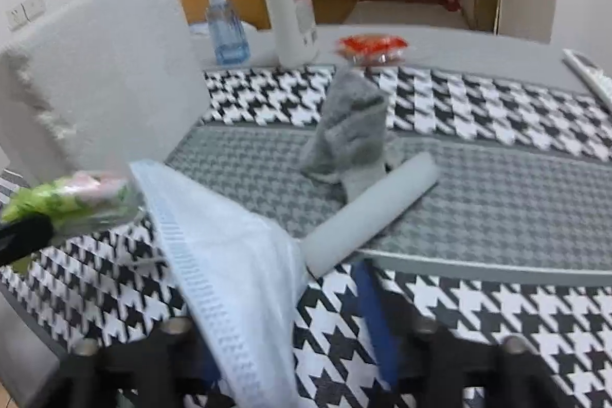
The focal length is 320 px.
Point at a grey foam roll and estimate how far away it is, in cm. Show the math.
Location: (370, 214)
Opposite edges: (357, 197), (383, 230)
Size in the image = sqrt((383 - 357)**2 + (230 - 197)**2) = 42 px
Physical size ~ 2.3 cm
Distance = focal length * physical size / size in the image = 320 * 2.3 / 42 = 17.5 cm
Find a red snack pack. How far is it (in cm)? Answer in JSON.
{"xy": [373, 45], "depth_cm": 32.3}
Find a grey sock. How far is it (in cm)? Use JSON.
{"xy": [350, 132], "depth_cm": 17.5}
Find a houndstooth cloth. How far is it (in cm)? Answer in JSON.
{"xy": [530, 333], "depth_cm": 11.6}
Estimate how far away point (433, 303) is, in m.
0.14
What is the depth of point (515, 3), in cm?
116.8
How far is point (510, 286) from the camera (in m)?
0.14
